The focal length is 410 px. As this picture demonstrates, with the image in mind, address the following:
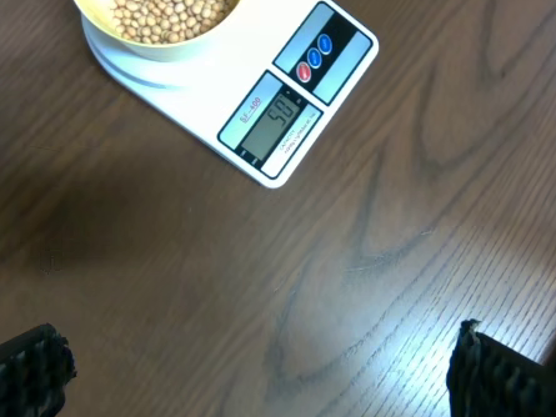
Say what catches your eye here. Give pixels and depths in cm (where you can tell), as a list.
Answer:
- bowl [130,31]
- scale [285,105]: 31.4 cm

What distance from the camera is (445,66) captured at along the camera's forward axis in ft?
1.142

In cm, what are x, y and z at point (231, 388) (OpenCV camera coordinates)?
(-3.5, 13.5, 30.2)

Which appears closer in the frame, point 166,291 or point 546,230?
point 166,291

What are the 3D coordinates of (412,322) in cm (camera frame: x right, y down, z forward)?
(10.5, 8.9, 31.8)

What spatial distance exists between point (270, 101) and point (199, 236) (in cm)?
11.8

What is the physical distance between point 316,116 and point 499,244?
17.9 centimetres

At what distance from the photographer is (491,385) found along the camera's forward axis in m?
0.085

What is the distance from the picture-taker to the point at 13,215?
0.306 m

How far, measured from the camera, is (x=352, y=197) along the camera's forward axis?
0.327 metres

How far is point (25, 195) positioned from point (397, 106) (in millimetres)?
307

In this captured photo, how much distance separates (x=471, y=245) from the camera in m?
0.330

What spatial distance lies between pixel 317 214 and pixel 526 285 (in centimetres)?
17.6

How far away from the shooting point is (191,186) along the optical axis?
1.047ft

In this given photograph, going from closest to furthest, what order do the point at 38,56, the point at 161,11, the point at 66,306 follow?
the point at 161,11, the point at 66,306, the point at 38,56

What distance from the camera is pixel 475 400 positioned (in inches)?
3.55

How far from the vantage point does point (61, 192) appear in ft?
1.021
